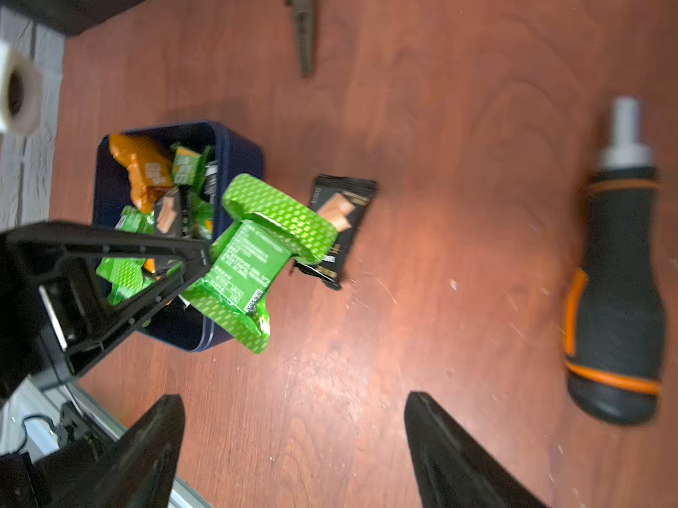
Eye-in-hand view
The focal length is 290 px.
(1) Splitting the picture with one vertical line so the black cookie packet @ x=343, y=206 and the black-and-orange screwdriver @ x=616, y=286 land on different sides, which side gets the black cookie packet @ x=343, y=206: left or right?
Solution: Left
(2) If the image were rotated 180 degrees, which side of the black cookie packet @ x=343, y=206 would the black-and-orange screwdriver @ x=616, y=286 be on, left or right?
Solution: Left
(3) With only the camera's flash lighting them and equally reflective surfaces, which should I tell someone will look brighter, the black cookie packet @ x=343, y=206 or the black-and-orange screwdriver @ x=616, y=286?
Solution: The black-and-orange screwdriver
